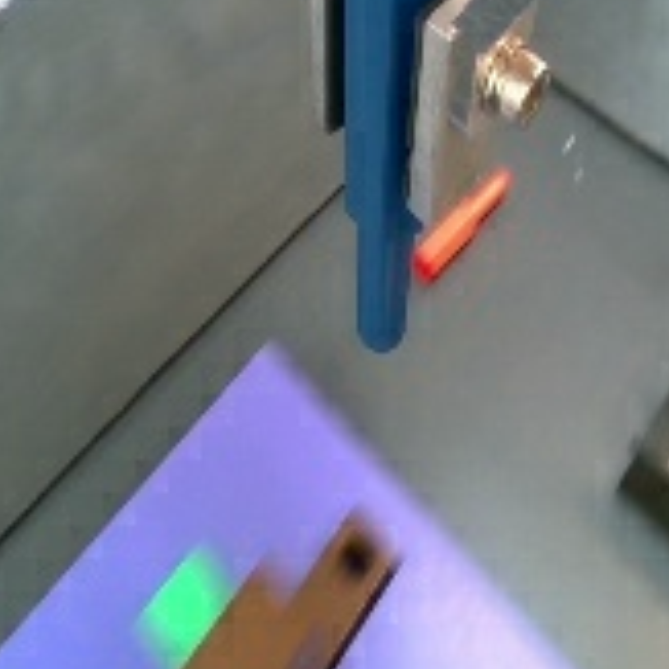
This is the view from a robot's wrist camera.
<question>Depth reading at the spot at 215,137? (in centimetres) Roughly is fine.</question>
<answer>47 centimetres</answer>
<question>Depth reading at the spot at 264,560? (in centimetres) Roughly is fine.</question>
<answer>36 centimetres</answer>
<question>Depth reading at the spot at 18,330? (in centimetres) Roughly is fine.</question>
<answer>41 centimetres</answer>
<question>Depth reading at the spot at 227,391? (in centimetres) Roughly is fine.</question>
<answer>40 centimetres</answer>
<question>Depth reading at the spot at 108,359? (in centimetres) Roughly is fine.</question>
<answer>44 centimetres</answer>
